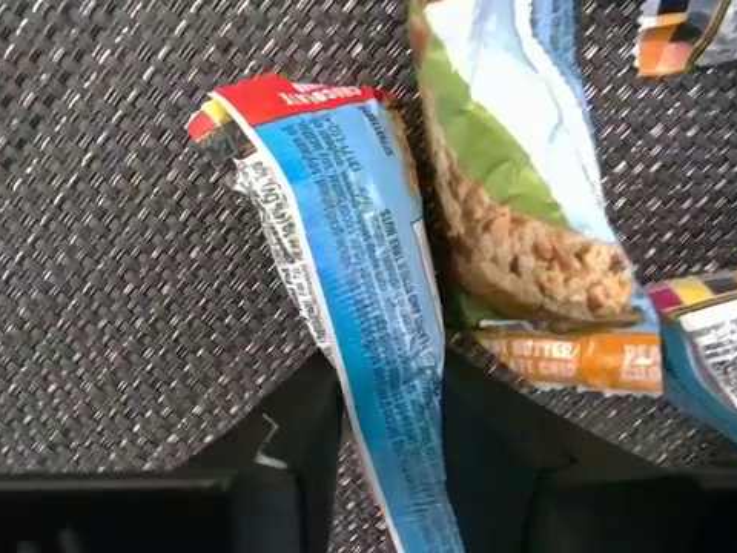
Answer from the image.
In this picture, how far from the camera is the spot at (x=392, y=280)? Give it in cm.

8.2

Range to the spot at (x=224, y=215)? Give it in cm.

10.3

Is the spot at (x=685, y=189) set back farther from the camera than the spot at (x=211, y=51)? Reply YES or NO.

YES

